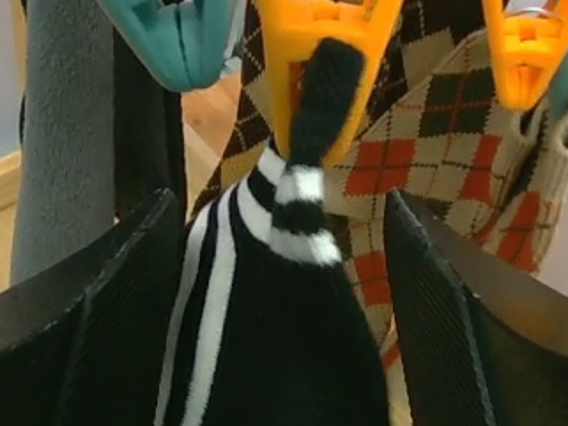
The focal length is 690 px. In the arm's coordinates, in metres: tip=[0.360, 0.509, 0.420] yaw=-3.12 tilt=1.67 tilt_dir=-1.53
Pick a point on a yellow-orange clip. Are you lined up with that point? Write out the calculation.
Yellow-orange clip: pixel (296, 23)
Going straight down, the gripper lands at: (281, 210)
Gap right in the picture: about -0.008 m, ignoring height (the point only appears right of the landing spot because of the viewpoint)
Gap up in the picture: about -0.005 m, ignoring height (the point only appears above the landing spot because of the viewpoint)
Picture right, in the arm's axes = (cos(yaw), sin(yaw)) = (cos(-3.12), sin(-3.12)) = (-1.000, -0.022)
Picture up, in the arm's axes = (-sin(yaw), cos(yaw)) = (0.022, -1.000)
Move = gap right * picture right + gap up * picture up = -0.008 * (-1.000, -0.022) + (-0.005) * (0.022, -1.000) = (0.008, 0.005) m
New position = tip + move = (0.360, 0.509) + (0.008, 0.005) = (0.368, 0.514) m
Length of the move = sqrt(0.008^2 + 0.005^2) = 0.009 m
Lined up (within 0.02 m)? 0.009 < 0.02, so yes
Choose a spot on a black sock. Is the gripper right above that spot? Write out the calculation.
Black sock: pixel (271, 407)
Going straight down, the gripper lands at: (281, 210)
Gap right in the picture: about -0.001 m
Gap up in the picture: about -0.043 m
Picture right, in the arm's axes = (cos(yaw), sin(yaw)) = (cos(-3.12), sin(-3.12)) = (-1.000, -0.022)
Picture up, in the arm's axes = (-sin(yaw), cos(yaw)) = (0.022, -1.000)
Move = gap right * picture right + gap up * picture up = -0.001 * (-1.000, -0.022) + (-0.043) * (0.022, -1.000) = (0.000, 0.043) m
New position = tip + move = (0.360, 0.509) + (0.000, 0.043) = (0.360, 0.552) m
Length of the move = sqrt(0.000^2 + 0.043^2) = 0.043 m
Lined up (within 0.02 m)? 0.043 >= 0.02, so no
